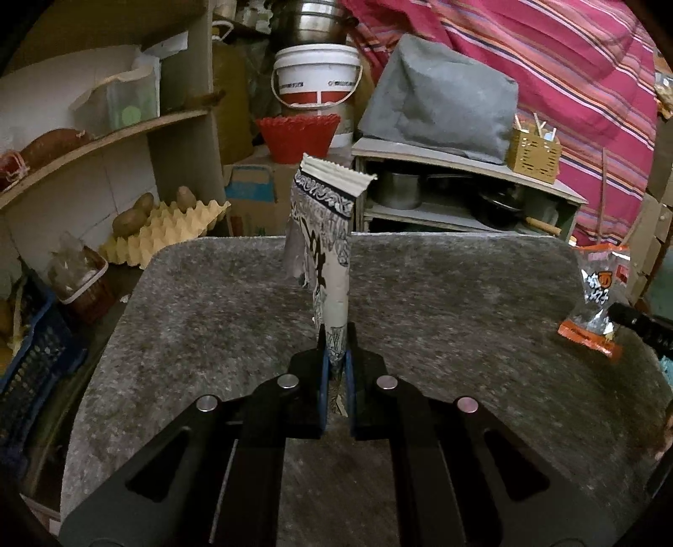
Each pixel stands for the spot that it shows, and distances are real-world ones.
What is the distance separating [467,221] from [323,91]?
0.618m

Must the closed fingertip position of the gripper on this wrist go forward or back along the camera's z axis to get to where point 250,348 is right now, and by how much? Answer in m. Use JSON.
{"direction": "forward", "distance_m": 0.082}

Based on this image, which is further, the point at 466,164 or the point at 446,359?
the point at 466,164

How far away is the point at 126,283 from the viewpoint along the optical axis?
1.345 ft

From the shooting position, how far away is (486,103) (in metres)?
0.536

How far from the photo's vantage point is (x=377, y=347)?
0.218 m

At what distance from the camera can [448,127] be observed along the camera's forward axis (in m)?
0.628

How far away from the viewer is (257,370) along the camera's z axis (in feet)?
0.643

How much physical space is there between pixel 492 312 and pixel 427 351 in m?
0.099

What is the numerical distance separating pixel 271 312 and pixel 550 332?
0.306 m

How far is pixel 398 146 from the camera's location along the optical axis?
70.4 centimetres

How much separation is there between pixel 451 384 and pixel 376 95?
84.5 centimetres

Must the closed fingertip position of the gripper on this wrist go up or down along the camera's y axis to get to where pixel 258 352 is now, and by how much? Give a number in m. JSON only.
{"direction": "down", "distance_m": 0.038}

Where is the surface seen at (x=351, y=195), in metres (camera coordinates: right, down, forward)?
(0.004, -0.022, 0.077)

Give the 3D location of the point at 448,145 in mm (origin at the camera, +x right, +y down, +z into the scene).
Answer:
(334, -367, 666)

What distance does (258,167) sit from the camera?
601 mm

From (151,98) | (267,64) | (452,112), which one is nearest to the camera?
(151,98)

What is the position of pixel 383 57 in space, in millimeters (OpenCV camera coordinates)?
(185, -826, 760)

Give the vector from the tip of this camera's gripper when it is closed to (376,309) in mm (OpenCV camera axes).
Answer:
(39, 6, 121)

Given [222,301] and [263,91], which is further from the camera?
[263,91]

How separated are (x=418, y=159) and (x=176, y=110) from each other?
645mm

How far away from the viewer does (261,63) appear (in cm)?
69.2

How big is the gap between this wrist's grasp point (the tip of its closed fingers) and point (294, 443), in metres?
0.094

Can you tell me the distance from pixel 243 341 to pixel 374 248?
19.0 cm

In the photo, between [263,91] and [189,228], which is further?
[263,91]

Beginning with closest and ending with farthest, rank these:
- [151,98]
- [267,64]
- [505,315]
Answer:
[505,315] < [151,98] < [267,64]

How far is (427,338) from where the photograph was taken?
22.3 cm
